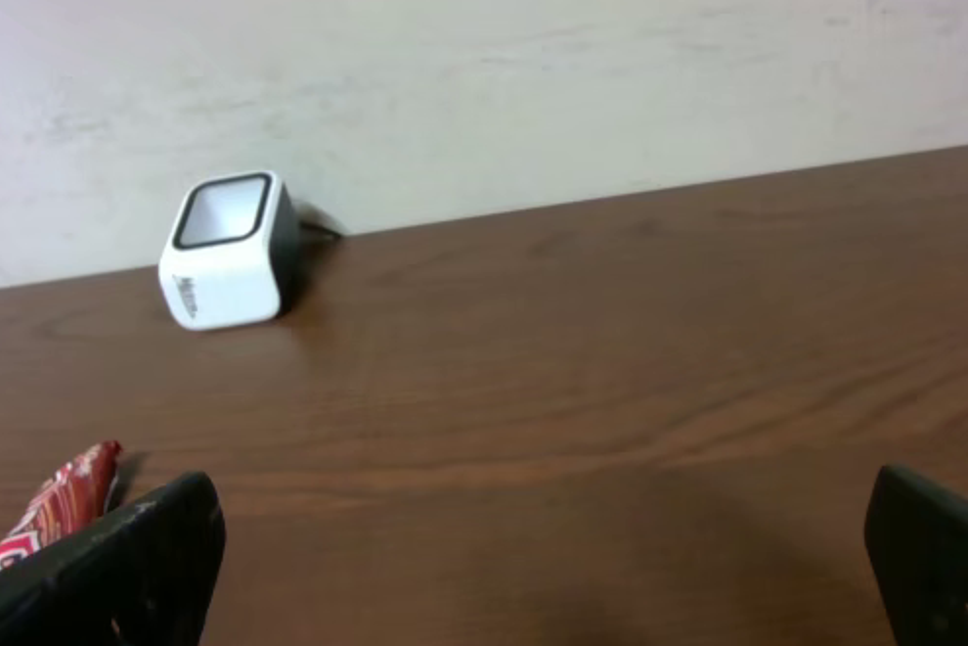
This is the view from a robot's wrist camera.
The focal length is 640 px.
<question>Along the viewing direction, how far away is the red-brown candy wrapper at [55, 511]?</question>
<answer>12.5 in.</answer>
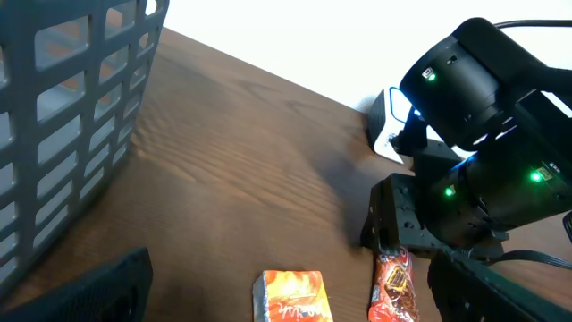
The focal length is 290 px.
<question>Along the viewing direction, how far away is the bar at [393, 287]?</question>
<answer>10.9 in.</answer>
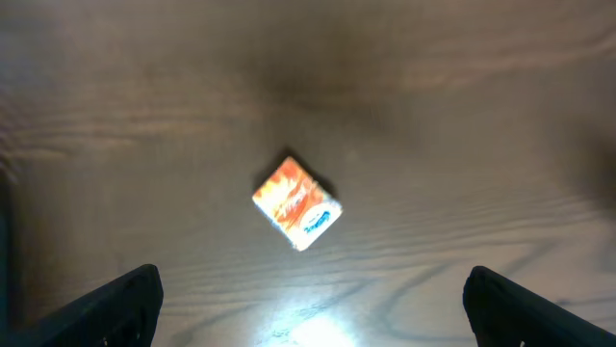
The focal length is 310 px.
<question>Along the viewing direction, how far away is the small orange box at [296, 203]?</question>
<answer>11.4 in.</answer>
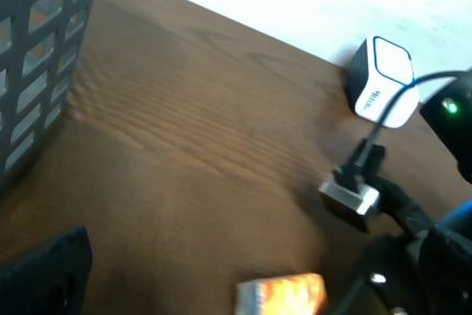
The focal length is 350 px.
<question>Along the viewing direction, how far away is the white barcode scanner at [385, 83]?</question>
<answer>18.5 in.</answer>
